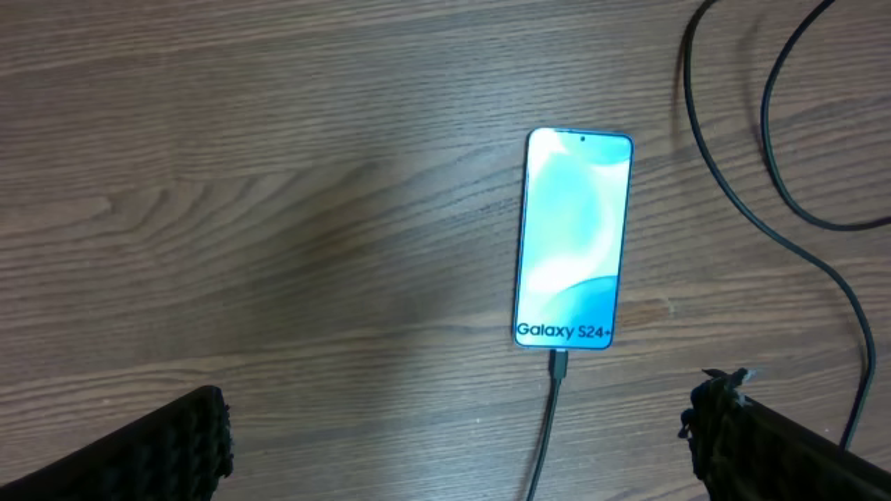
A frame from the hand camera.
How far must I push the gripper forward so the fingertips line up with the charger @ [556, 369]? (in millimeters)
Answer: 196
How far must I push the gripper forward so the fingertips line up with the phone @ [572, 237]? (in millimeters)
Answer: 227
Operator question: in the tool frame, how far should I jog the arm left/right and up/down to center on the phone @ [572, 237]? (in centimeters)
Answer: right by 9.1, then down by 6.2
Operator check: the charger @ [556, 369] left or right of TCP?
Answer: right
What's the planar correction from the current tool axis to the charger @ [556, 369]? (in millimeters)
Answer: right by 83, then down by 157
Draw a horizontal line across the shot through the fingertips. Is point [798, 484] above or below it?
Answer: below
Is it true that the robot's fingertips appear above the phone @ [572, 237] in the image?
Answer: no
